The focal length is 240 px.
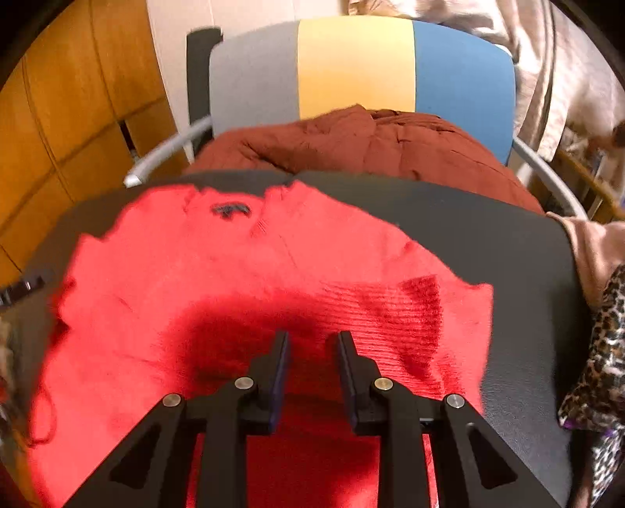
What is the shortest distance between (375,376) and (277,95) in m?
0.87

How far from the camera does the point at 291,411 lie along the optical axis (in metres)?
0.12

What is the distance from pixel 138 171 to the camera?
52.5 cm

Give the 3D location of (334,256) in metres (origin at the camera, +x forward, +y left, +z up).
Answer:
(0.195, -0.019, 0.014)

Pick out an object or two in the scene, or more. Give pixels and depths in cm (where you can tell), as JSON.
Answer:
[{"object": "table", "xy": [508, 250], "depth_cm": 20.2}, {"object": "leopard-print garment", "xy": [601, 351]}, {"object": "rust-brown quilted jacket", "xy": [372, 144], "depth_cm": 40.4}, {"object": "sweater", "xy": [241, 274], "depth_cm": 17.8}, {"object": "beige cloth", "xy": [593, 242]}, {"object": "chair", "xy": [350, 67]}]

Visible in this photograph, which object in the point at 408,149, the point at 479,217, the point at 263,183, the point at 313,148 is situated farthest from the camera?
the point at 313,148

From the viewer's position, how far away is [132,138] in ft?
2.66

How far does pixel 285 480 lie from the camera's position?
0.10m

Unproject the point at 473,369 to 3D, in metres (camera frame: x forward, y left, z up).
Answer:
(0.123, -0.107, -0.063)

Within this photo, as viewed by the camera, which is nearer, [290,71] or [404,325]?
[404,325]

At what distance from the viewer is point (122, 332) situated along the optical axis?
0.15 m

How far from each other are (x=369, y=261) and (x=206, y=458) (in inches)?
6.88

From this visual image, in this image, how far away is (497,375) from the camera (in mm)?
129

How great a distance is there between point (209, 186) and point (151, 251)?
162 mm

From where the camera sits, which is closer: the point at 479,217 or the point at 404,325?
the point at 404,325

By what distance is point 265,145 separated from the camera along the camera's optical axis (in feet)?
1.68

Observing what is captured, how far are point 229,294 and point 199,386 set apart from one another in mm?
68

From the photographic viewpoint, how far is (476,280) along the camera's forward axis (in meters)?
0.18
